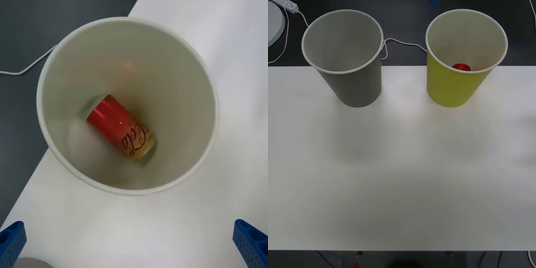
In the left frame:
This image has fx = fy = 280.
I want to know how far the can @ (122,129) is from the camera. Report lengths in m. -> 0.469
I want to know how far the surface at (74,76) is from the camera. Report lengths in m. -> 0.396
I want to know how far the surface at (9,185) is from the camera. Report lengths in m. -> 1.216
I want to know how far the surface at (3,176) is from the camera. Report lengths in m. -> 1.218
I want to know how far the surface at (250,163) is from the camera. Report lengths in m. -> 0.605
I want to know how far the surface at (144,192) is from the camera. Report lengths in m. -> 0.294
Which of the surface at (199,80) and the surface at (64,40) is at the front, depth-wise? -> surface at (64,40)
